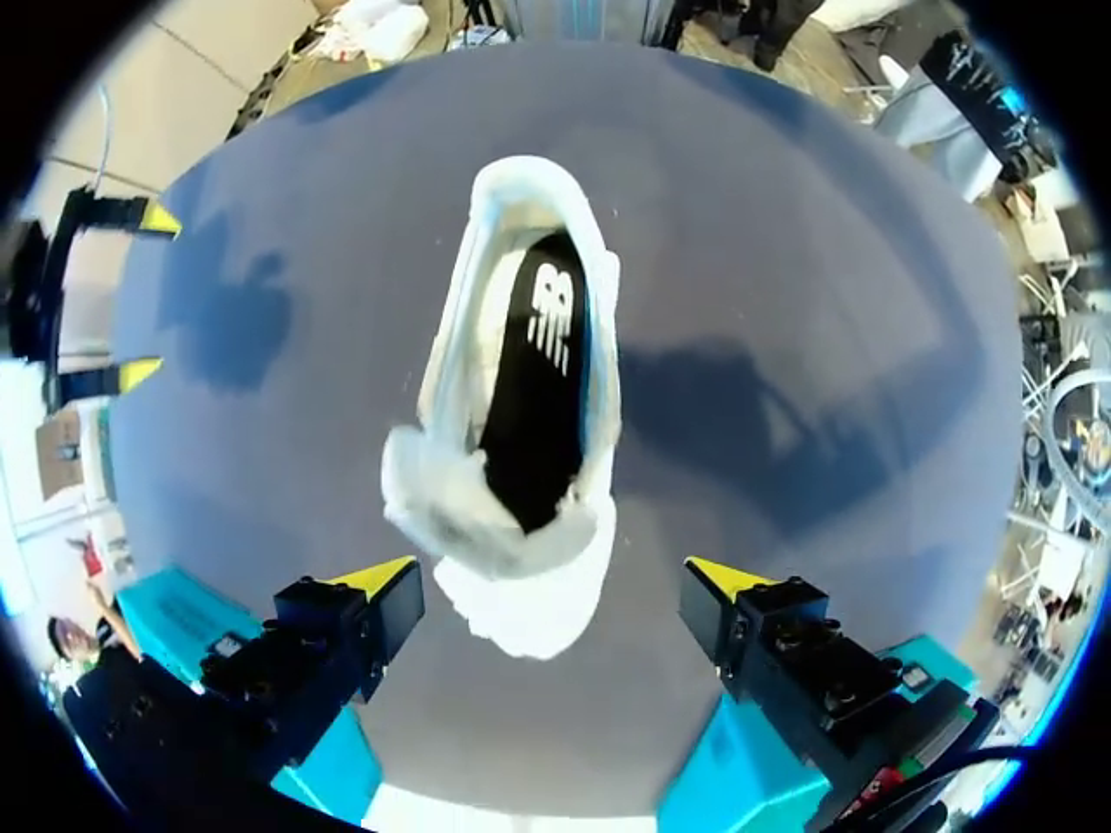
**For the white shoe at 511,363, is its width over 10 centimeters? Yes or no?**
no

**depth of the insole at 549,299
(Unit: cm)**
19.2 centimeters

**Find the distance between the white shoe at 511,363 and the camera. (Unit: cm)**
19.7 centimeters

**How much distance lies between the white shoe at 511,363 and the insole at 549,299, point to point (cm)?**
4.1 centimeters

